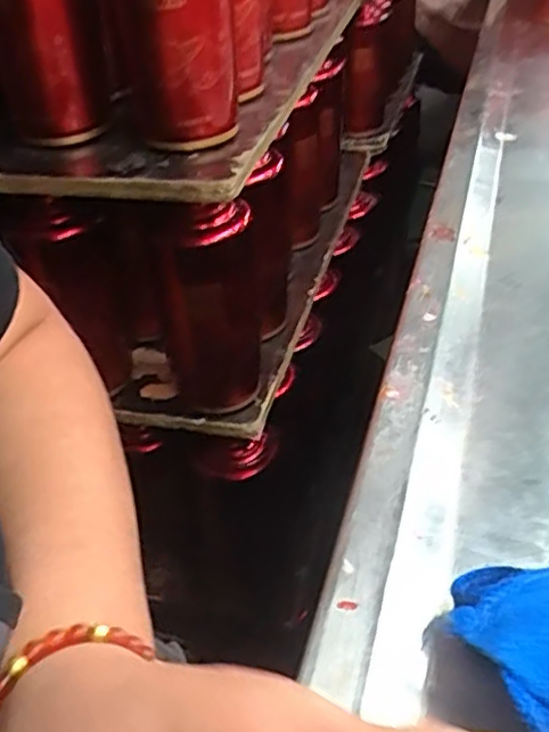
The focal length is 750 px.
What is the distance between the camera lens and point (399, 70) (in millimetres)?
1194

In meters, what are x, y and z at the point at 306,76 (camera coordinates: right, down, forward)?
(0.029, -0.258, 0.666)

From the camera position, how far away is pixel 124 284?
2.151ft

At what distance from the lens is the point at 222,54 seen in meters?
0.49

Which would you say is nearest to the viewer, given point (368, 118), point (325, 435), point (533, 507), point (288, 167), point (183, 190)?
point (533, 507)

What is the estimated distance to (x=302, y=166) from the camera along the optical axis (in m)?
0.69

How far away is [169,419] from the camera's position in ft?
2.08

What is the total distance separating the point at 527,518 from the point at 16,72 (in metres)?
0.43

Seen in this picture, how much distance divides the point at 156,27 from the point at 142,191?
0.10 m

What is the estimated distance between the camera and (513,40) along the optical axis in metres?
0.84

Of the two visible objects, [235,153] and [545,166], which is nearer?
[235,153]

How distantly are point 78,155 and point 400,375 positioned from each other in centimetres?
30.5

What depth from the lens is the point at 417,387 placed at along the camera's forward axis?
38.4 centimetres

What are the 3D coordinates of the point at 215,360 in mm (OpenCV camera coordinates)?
(-46, -4, 581)

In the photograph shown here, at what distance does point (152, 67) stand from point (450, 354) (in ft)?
0.88

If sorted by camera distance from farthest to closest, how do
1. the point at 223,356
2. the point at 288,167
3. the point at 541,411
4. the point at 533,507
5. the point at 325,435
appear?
1. the point at 325,435
2. the point at 288,167
3. the point at 223,356
4. the point at 541,411
5. the point at 533,507

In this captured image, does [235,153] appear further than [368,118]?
No

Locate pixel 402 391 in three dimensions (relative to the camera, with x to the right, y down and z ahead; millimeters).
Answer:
(65, 13, 383)

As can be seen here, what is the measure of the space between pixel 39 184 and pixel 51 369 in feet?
0.71

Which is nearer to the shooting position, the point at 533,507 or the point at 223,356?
the point at 533,507

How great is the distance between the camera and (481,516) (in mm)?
325

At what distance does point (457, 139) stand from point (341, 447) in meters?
0.37

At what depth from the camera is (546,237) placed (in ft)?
4.06
